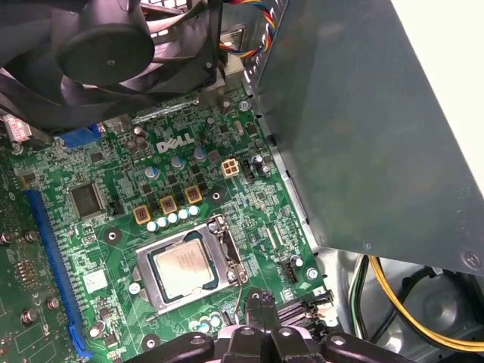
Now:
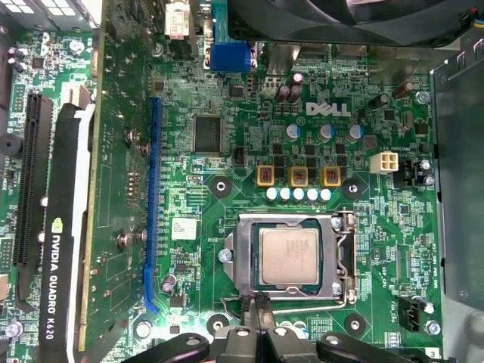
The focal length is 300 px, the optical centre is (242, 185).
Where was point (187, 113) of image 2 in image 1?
[63, 189]
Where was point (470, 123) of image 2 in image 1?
[277, 117]
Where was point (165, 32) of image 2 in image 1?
[12, 139]
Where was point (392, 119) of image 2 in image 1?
[227, 131]
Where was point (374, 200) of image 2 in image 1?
[236, 198]
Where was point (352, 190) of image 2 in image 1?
[216, 197]
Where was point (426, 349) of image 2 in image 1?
[314, 290]
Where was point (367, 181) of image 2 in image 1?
[225, 185]
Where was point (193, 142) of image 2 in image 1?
[76, 211]
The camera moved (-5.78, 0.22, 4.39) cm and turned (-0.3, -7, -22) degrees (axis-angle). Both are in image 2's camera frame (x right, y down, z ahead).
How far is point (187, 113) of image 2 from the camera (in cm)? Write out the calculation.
Match in image 1: (63, 189)
Lens distortion: small
Without the rotation = (63, 189) rotated by (0.3, 7, 22) degrees = (120, 131)
Parallax in x = 120 - 187 = -67 px
Pixels from centre = 120 - 242 = -122 px
Depth = (focal length * move right - pixels from centre * move ahead) / parallax = (300 * (-5.78) - (-122) * 4.39) / (-67) = (-1734 - (-535.58)) / (-67) = -1198.42 / (-67) = 17.9 cm
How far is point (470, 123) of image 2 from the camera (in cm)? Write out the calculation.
Match in image 1: (277, 117)
Lens distortion: small
Without the rotation = (277, 117) rotated by (0.3, 7, 22) degrees = (338, 139)
Parallax in x = 338 - 470 = -132 px
Pixels from centre = 338 - 242 = 96 px
Depth = (focal length * move right - pixels from centre * move ahead) / parallax = (300 * (-5.78) - 96 * 4.39) / (-132) = (-1734 - 421.44) / (-132) = -2155.44 / (-132) = 16.3 cm
